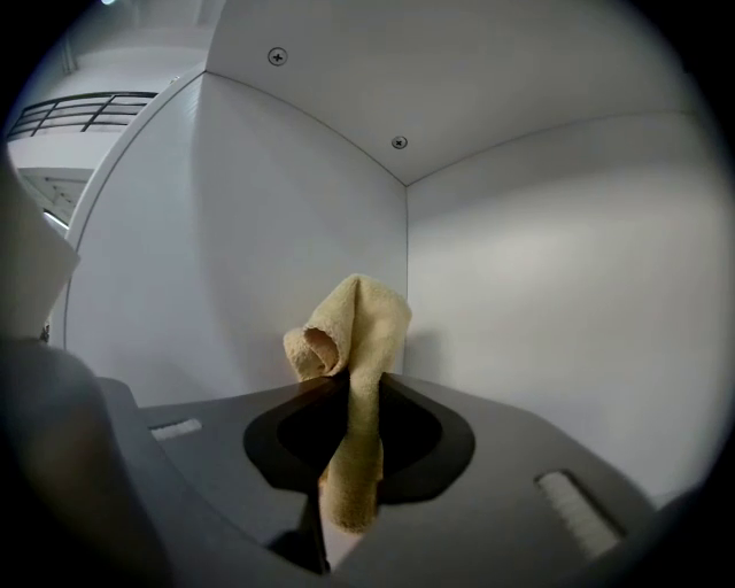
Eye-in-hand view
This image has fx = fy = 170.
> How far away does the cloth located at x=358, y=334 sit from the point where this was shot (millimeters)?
Approximately 103 mm.
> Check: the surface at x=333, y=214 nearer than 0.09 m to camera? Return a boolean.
False
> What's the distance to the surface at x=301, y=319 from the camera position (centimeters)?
About 9.9 cm.
